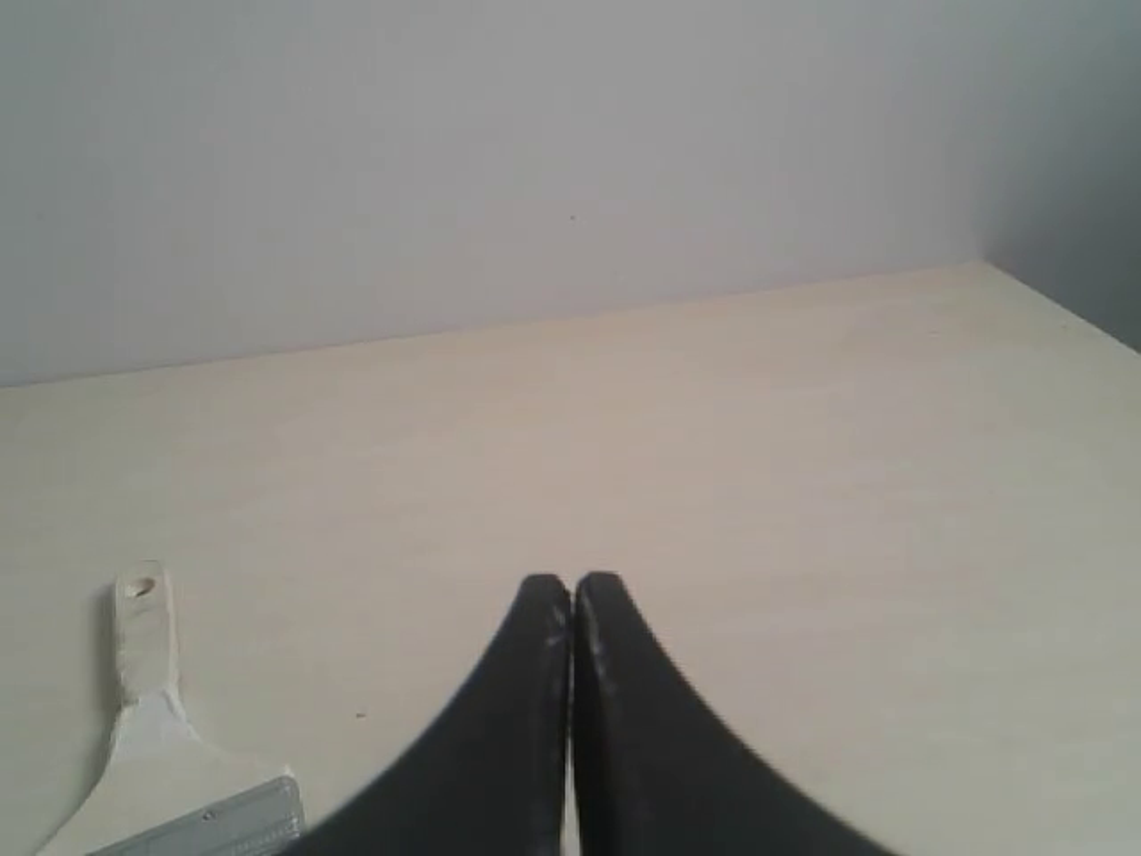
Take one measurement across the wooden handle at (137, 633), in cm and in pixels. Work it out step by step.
Real size ≈ 2.6 cm
Opposite edges: (116, 635), (174, 630)
Size in pixels = √((174 − 116)² + (635 − 630)²) = 58 px
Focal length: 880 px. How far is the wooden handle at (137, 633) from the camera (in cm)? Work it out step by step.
Distance = focal length × real size ÷ size in pixels = 880 × 2.6 ÷ 58 = 39.4 cm
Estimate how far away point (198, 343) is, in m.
0.657
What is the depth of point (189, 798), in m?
0.325
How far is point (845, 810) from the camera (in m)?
0.307
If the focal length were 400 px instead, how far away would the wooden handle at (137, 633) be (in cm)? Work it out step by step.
Distance = focal length × real size ÷ size in pixels = 400 × 2.6 ÷ 58 = 17.9 cm
